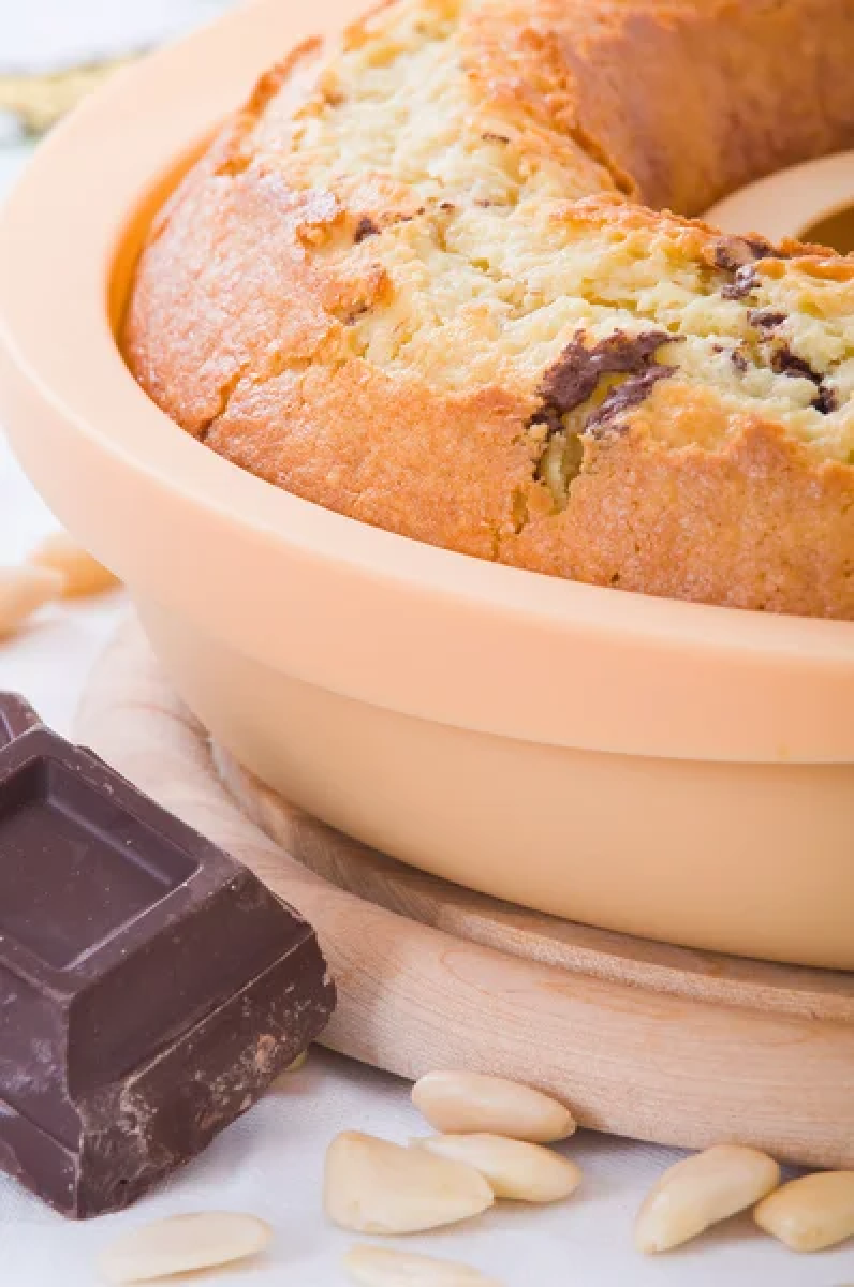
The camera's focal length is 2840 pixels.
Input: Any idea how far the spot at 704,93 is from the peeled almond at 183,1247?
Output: 20 cm
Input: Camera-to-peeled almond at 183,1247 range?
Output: 34 cm
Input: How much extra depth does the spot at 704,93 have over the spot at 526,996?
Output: 8 cm
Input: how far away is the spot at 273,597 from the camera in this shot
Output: 36 cm
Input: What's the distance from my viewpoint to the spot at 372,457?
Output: 37 cm
